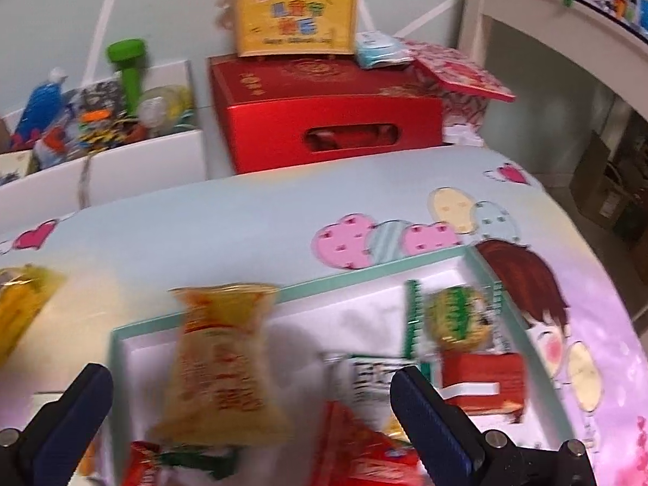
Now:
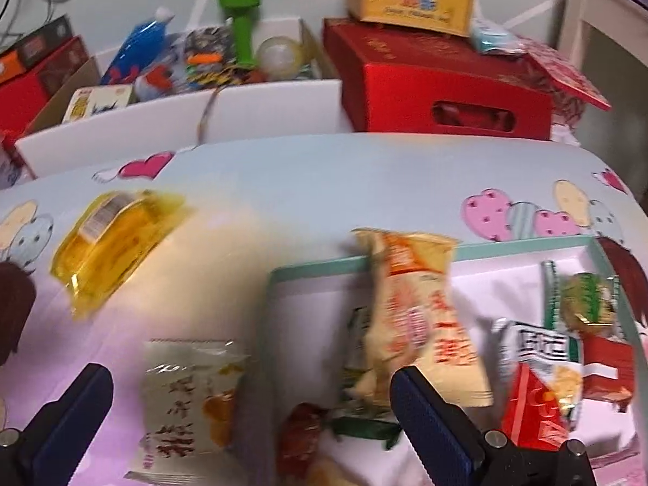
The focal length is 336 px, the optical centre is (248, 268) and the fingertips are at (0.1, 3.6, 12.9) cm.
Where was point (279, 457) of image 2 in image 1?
out of view
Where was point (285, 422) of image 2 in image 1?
[129, 456]
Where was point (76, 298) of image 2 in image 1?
out of view
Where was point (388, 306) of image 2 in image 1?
[181, 361]
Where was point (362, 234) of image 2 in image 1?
[176, 294]
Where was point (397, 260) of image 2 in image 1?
[192, 319]
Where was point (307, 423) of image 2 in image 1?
[141, 457]
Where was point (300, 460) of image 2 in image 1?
out of view
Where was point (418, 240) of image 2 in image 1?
[223, 294]
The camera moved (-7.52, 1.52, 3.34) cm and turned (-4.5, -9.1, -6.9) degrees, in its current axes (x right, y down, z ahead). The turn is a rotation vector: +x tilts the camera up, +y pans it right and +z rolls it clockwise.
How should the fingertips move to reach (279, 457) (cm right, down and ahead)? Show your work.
In image 1: out of view, so can't triangulate
Estimated depth ≈ 14.1 cm
Right of the camera ≈ 1.5 cm
Down from the camera ≈ 9.0 cm
Offset = (right, down, depth) − fingertips = (1.5, 9.0, 14.1) − (0.1, 3.6, 12.9) = (1.4, 5.4, 1.2) cm
Between the fingers? no
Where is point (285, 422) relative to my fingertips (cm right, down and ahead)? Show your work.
In image 1: (129, 456)
Lens distortion: too large to triangulate
Estimated depth ≈ 15.6 cm
Right of the camera ≈ 1.9 cm
Down from the camera ≈ 7.8 cm
Offset = (right, down, depth) − fingertips = (1.9, 7.8, 15.6) − (0.1, 3.6, 12.9) = (1.8, 4.2, 2.7) cm
Between the fingers? no
